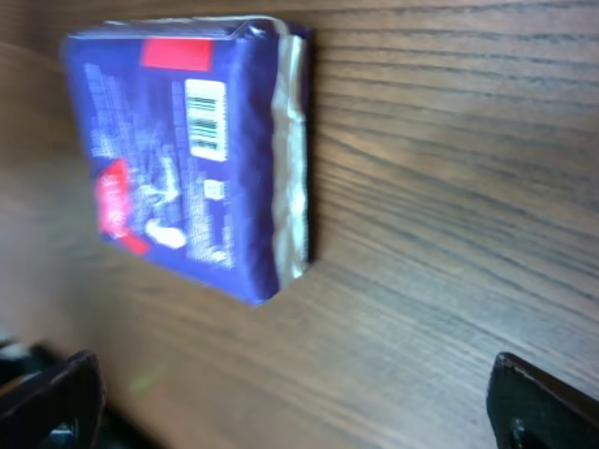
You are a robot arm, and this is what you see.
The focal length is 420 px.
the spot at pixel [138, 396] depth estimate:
42.0 cm
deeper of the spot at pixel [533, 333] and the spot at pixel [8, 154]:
the spot at pixel [8, 154]
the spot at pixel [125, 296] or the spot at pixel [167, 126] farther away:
the spot at pixel [125, 296]
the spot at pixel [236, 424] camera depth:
34.1 cm
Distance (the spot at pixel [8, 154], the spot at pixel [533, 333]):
46.2 cm
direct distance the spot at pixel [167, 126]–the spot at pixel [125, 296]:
23.1 cm
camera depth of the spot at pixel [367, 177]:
20.7 cm
